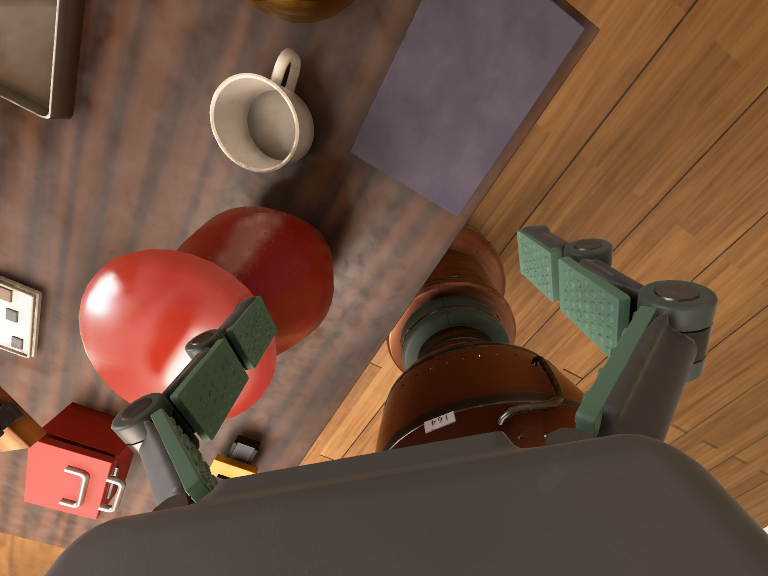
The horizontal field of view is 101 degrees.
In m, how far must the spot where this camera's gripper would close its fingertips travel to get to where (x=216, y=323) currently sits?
0.13

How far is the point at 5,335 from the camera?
1.821 feet

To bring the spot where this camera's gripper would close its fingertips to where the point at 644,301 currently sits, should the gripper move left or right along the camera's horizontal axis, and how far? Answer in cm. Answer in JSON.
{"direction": "right", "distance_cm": 6.9}

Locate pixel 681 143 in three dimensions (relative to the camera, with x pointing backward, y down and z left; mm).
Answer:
(-1104, -506, -1042)

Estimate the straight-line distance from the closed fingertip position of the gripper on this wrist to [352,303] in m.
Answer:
0.37

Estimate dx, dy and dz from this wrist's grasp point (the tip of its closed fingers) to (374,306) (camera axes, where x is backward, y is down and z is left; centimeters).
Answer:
(-36.6, 3.4, 1.8)

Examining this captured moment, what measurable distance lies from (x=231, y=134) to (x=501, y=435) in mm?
426

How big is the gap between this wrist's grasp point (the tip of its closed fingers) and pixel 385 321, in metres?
0.38

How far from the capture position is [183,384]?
113 millimetres

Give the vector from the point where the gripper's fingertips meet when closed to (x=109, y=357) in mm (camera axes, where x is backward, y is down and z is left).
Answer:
(-56, 52, 199)

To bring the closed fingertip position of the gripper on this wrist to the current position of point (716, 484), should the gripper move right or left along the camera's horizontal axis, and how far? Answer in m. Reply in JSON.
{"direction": "right", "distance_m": 0.034}

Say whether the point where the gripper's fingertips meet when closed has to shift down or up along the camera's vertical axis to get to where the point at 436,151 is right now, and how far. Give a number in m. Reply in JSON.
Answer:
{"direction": "up", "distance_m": 0.172}

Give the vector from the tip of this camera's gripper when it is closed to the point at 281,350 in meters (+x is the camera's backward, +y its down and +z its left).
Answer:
(-0.160, 0.068, 0.109)

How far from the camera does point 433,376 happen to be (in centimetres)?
53.3

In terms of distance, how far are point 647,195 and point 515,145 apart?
1124 mm

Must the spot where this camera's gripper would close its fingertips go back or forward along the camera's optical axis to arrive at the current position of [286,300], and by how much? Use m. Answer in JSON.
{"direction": "forward", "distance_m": 0.124}

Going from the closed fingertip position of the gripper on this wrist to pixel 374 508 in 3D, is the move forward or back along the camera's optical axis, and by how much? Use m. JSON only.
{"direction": "back", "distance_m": 0.130}

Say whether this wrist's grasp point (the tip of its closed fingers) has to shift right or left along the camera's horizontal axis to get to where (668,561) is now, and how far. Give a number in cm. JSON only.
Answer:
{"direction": "right", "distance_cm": 2.4}

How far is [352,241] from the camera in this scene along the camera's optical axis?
48.6 cm

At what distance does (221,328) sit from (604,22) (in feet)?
4.53
